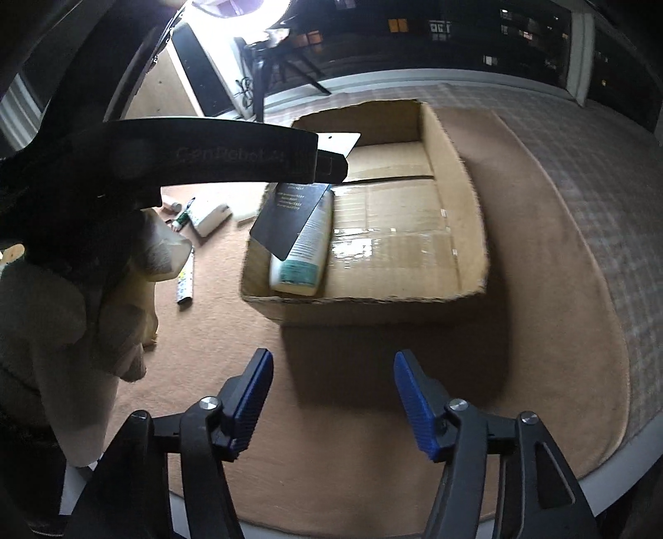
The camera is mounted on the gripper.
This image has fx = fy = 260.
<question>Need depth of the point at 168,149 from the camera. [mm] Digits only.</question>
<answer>51</answer>
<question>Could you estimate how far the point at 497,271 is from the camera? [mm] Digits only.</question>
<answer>192</answer>
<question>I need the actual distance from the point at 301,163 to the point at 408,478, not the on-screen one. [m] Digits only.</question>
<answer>0.204</answer>
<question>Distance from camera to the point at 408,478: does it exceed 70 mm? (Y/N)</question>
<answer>Y</answer>
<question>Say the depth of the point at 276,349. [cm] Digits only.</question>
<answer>21.5</answer>
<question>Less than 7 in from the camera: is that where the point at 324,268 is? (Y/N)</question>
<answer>N</answer>
